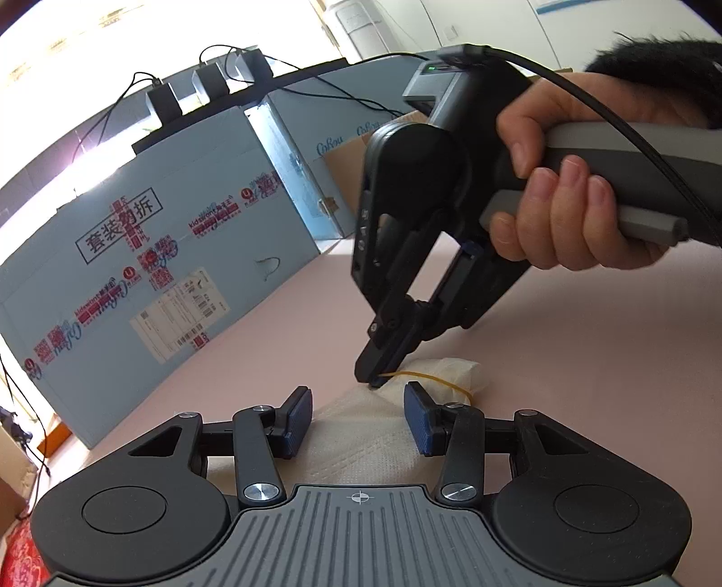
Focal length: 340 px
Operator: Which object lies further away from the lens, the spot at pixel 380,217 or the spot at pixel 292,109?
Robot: The spot at pixel 292,109.
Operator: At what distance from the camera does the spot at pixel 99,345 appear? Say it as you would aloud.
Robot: Thirty-four centimetres.
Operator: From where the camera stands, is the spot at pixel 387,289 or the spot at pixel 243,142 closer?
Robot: The spot at pixel 387,289.
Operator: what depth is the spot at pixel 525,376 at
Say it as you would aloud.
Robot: Sixteen centimetres.
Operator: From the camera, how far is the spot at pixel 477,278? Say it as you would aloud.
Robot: Nineteen centimetres.
